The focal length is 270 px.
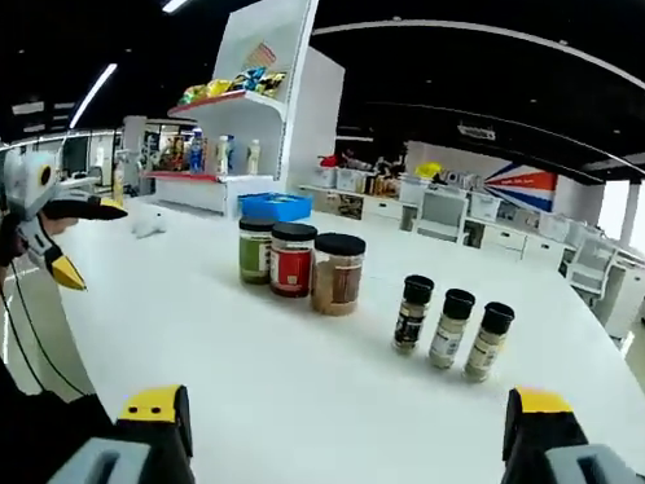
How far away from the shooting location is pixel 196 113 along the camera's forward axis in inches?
49.79

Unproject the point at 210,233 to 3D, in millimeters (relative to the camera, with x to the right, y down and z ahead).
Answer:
(-371, -32, 853)

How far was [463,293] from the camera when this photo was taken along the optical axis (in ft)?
1.033

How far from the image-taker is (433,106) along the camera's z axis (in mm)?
4424

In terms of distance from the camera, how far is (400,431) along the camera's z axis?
0.729 ft

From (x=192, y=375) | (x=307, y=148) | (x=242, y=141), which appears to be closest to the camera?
(x=192, y=375)

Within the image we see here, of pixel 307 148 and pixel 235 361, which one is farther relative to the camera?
pixel 307 148

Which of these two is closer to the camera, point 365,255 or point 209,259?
point 209,259

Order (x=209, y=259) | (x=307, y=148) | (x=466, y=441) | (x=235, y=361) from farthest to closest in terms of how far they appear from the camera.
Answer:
(x=307, y=148) → (x=209, y=259) → (x=235, y=361) → (x=466, y=441)

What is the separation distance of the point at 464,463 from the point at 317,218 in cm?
112.6

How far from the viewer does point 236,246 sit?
2.452 feet

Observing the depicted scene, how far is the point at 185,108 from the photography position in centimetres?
120.8

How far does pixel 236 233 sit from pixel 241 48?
1282mm

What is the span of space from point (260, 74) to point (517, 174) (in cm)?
709.6

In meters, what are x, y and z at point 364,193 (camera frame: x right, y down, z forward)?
(0.427, -0.502, 2.762)

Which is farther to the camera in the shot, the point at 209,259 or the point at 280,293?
the point at 209,259

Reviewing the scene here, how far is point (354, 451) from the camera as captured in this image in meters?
0.200

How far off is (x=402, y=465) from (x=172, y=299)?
0.439 meters

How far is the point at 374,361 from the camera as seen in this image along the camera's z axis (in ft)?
1.104

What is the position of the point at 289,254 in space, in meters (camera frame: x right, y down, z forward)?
(-0.057, 0.021, 0.469)

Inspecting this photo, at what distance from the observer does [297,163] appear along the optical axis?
3.165m

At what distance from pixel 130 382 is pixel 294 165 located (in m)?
3.084

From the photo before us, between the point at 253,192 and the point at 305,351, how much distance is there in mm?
984
